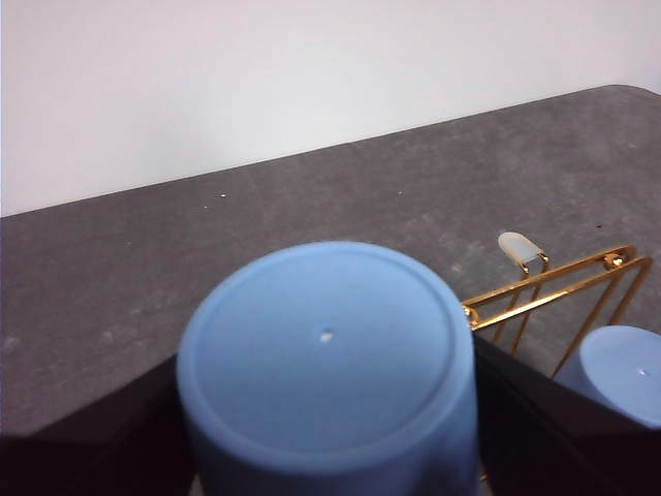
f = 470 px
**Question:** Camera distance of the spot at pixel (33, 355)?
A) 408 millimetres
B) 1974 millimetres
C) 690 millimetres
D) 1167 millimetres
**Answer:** A)

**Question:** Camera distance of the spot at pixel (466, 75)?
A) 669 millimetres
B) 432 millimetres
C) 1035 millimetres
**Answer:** A)

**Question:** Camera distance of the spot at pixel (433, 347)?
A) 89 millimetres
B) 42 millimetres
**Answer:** A)

